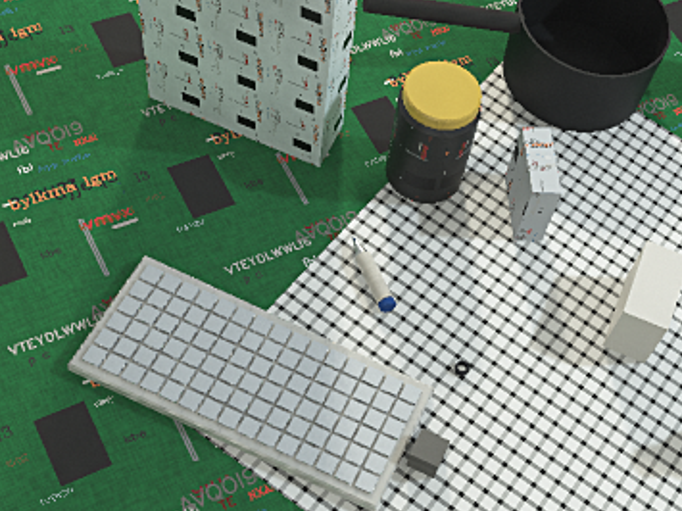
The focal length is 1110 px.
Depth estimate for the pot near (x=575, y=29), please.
~128.7 centimetres
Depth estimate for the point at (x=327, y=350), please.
~102.8 centimetres
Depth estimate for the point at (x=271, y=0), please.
~99.1 centimetres
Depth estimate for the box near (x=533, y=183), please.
~106.0 centimetres
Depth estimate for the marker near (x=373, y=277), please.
~107.2 centimetres
